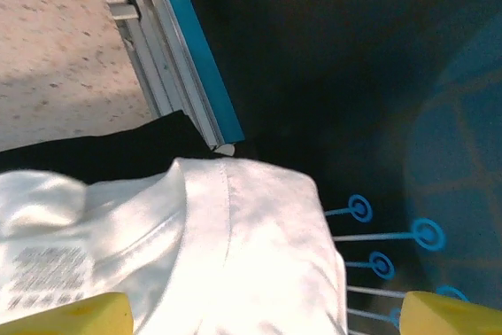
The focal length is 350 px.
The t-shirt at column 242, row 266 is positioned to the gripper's left.
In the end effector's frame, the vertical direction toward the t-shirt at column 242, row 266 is down.
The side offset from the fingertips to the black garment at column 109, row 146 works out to 9.5 centimeters to the left.
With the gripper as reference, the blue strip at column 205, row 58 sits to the left.
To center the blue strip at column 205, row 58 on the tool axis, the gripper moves 4.8 centimeters to the left and 3.7 centimeters up.
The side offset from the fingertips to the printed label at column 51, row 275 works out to 7.9 centimeters to the left.
